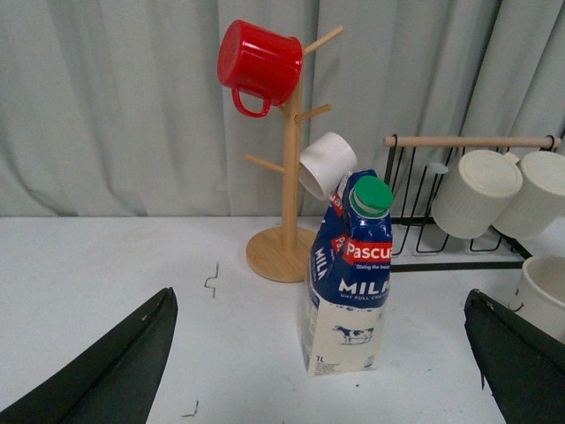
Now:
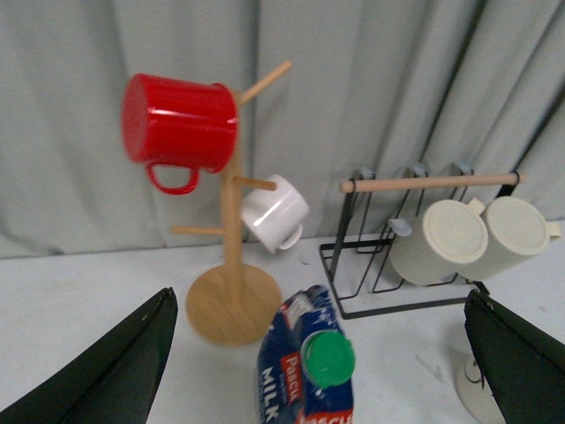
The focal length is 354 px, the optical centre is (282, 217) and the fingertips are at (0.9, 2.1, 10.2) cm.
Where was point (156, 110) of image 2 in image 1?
[246, 43]
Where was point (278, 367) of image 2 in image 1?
[328, 246]
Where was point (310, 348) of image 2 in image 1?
[356, 187]
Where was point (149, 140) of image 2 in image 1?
[238, 65]
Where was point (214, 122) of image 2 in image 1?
[285, 60]
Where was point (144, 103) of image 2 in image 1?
[238, 40]
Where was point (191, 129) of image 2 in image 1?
[269, 62]
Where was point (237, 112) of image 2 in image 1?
[302, 57]
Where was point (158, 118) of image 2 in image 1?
[246, 49]
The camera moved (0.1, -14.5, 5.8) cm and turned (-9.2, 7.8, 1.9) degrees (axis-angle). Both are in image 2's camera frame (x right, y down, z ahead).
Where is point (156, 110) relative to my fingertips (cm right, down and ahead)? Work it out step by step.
Match in image 1: (246, 43)
Lens distortion: small
Without the rotation = (246, 43) rotated by (9.2, -7.8, -1.9) degrees = (182, -38)
Disparity in y = -38 - 110 = -148 px
Pixels from centre = -38 - 217 = -255 px
Depth = (focal length * move down - pixels from centre * move ahead) / disparity = (354 * (-14.5) - (-255) * 5.8) / (-148) = (-5133 - (-1479)) / (-148) = -3654 / (-148) = 24.7 cm
Right of the camera = (x - centre x) * depth / focal length = (156 - 282) * 24.7 / 354 = -8.8 cm
Down from the camera = (y - centre y) * depth / focal length = (110 - 217) * 24.7 / 354 = -7.5 cm
Offset = (right, down, depth) - fingertips = (-8.8, -7.5, 24.7) - (0.9, 2.1, 10.2) = (-9.7, -9.6, 14.5) cm
Between the fingers? no
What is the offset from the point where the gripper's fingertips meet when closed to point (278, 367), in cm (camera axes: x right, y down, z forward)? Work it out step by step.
Match in image 1: (328, 246)
Lens distortion: small
Without the rotation = (328, 246) rotated by (9.2, -7.8, -1.9) degrees = (279, 188)
Disparity in y = 188 - 367 = -179 px
Pixels from centre = 188 - 217 = -29 px
Depth = (focal length * move down - pixels from centre * move ahead) / disparity = (354 * (-14.5) - (-29) * 5.8) / (-179) = (-5133 - (-168.2)) / (-179) = -4964.8 / (-179) = 27.7 cm
Right of the camera = (x - centre x) * depth / focal length = (278 - 282) * 27.7 / 354 = -0.3 cm
Down from the camera = (y - centre y) * depth / focal length = (367 - 217) * 27.7 / 354 = 11.7 cm
Offset = (right, down, depth) - fingertips = (-0.3, 11.7, 27.7) - (0.9, 2.1, 10.2) = (-1.2, 9.6, 17.5) cm
Between the fingers? no
